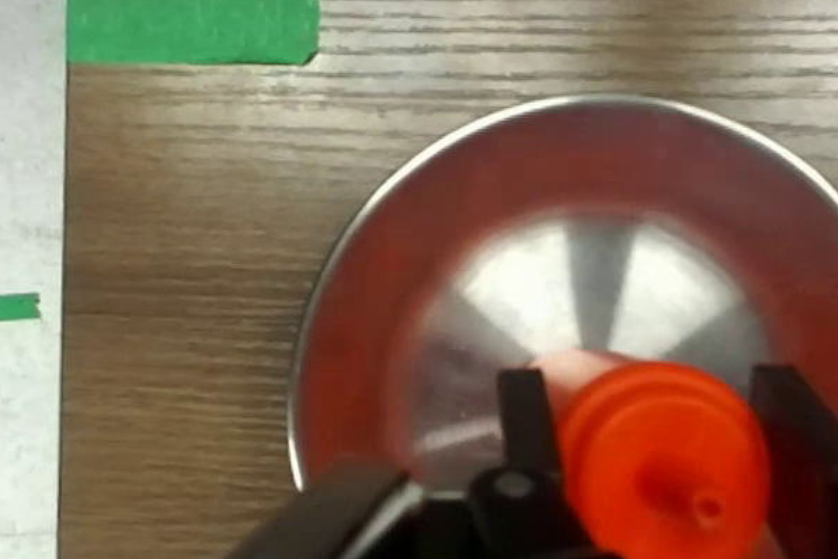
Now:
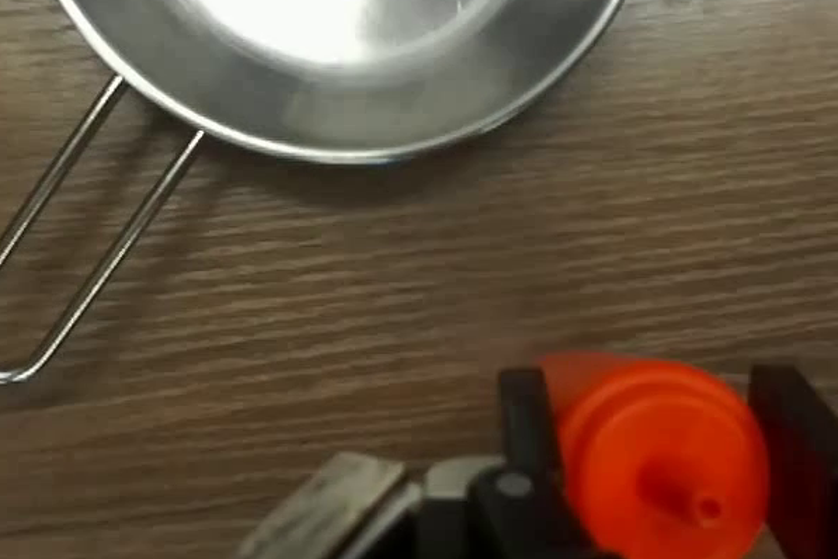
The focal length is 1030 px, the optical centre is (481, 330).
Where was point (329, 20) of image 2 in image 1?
hidden
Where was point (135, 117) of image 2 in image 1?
out of view
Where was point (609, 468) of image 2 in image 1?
on the gripper
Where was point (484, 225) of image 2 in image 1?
out of view
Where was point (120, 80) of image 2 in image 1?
out of view
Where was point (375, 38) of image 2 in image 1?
hidden
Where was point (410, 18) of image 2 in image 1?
hidden
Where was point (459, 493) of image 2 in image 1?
on the gripper
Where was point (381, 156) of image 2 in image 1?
out of view
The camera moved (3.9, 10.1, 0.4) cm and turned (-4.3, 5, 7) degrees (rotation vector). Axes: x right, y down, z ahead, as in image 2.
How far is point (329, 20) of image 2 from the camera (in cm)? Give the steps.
In image 1: hidden, so can't triangulate
Depth ≈ 24.5 cm
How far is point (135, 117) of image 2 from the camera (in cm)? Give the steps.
In image 1: out of view, so can't triangulate
Depth ≈ 24.3 cm
